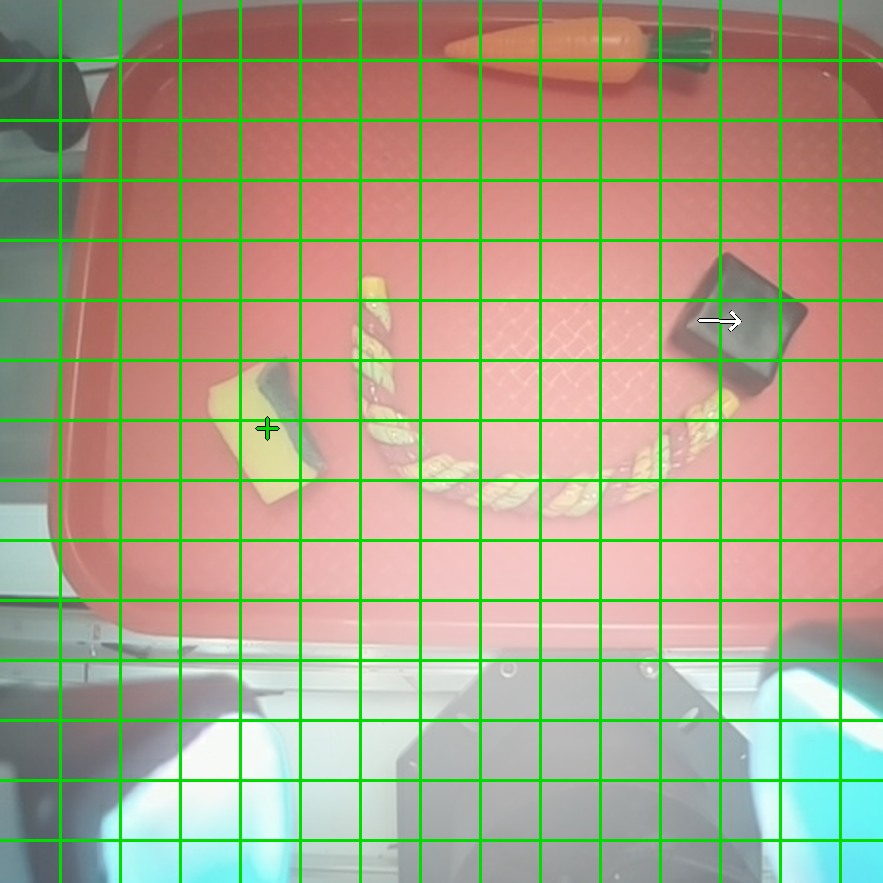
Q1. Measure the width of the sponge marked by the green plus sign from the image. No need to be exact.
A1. 31 millimetres.

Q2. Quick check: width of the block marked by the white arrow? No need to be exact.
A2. 47 millimetres.

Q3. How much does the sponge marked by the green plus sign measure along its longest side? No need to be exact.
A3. 53 millimetres.

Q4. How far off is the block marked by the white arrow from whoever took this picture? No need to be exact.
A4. 275 millimetres.

